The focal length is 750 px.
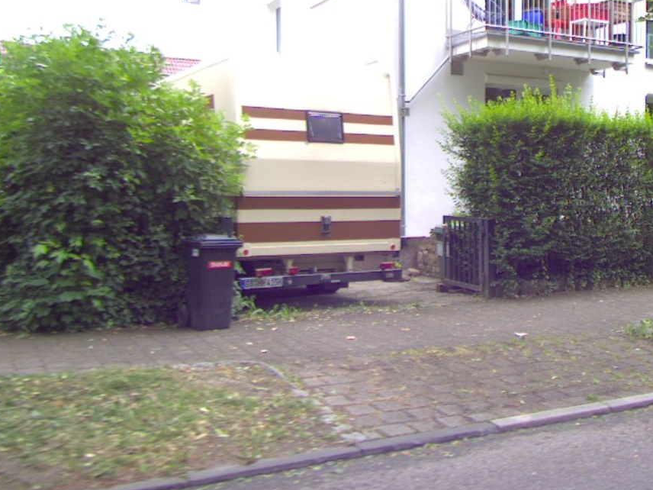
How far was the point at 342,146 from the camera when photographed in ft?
30.8

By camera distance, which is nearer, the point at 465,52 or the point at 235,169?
the point at 235,169

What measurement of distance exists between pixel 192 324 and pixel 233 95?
8.65 ft

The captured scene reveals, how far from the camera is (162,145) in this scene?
813 cm

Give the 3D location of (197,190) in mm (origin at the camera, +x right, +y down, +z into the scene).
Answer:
(-1341, -561, 8067)

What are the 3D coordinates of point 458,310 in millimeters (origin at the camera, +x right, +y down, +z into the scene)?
(1558, 734, 8781)

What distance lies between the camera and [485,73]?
12971 mm

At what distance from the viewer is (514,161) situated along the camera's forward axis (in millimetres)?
9947

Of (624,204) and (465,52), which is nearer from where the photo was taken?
(624,204)

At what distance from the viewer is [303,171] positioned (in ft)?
30.1

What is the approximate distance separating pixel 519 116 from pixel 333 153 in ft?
8.65

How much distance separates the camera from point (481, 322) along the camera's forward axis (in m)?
8.05

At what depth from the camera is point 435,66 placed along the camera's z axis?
41.4ft

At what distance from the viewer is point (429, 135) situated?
12655 mm

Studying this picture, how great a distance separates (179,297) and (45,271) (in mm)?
1307

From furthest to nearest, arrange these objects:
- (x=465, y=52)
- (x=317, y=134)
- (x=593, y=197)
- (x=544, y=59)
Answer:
(x=544, y=59)
(x=465, y=52)
(x=593, y=197)
(x=317, y=134)

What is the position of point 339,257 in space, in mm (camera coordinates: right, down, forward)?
(182, 148, 9617)

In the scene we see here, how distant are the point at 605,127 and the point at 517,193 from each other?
5.71 feet

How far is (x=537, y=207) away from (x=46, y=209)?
20.1 ft

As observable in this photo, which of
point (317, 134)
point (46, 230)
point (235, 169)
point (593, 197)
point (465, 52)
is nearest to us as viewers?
point (46, 230)

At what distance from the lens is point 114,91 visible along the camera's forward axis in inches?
319

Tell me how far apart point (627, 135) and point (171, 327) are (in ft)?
23.4

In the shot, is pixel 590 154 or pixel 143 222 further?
pixel 590 154
